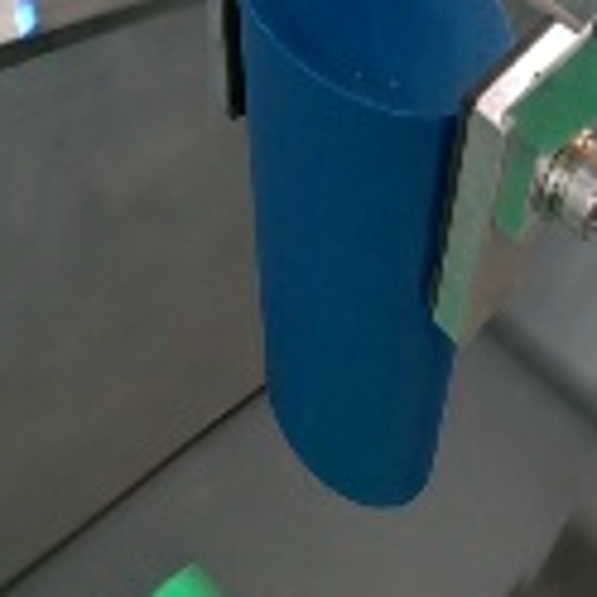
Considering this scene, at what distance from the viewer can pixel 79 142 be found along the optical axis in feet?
1.55

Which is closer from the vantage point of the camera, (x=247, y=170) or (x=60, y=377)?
(x=60, y=377)

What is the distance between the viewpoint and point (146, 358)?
19.35 inches

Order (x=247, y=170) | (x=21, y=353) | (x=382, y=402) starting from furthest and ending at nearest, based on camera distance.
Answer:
(x=247, y=170)
(x=21, y=353)
(x=382, y=402)

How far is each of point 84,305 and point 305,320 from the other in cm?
34.5

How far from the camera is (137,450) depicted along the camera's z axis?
1.582ft

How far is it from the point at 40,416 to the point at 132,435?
0.06 metres

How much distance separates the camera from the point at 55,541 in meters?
0.45

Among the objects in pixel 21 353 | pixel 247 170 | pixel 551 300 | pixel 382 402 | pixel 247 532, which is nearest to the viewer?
pixel 382 402

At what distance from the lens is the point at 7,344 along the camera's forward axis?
17.14 inches

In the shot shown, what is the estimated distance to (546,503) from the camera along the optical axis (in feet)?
1.74

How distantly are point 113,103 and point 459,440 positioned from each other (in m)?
0.30

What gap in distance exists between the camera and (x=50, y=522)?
44.5cm

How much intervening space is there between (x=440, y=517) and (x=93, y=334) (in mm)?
246

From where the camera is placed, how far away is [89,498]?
1.510ft

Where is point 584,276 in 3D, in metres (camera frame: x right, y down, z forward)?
(0.233, -0.013, 0.609)

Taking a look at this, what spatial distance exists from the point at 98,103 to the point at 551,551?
361mm

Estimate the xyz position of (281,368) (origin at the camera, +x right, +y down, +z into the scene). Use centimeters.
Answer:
(-0.4, 1.2, 16.7)

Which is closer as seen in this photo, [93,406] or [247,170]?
[93,406]

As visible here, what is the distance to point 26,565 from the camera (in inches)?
17.10

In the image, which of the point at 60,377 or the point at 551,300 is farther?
the point at 551,300

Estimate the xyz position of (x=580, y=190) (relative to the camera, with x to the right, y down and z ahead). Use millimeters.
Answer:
(40, -11, 106)

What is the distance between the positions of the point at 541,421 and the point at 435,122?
501 millimetres
